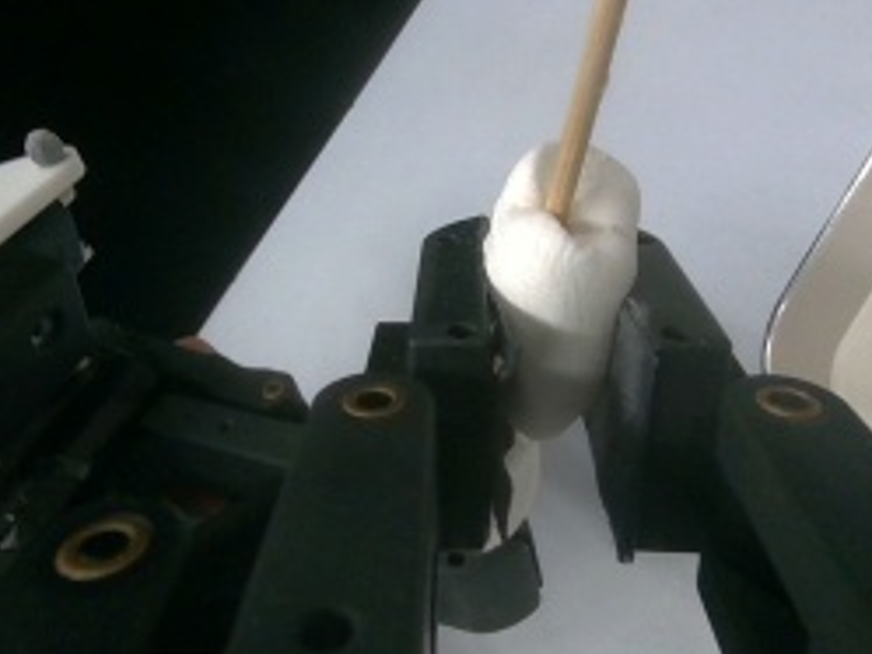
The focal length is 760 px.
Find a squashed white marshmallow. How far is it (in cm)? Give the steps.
Position in the image: (562, 271)
Edges: (496, 289), (625, 296)
Span in the image = sqrt((625 - 496)^2 + (296 - 289)^2) = 129 px
Real span: about 1.5 cm
Depth = focal length * real span / span in the image = 760 * 1.5 / 129 = 8.8 cm
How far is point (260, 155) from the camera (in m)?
1.06
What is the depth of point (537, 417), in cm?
9.5
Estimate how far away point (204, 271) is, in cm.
106.9
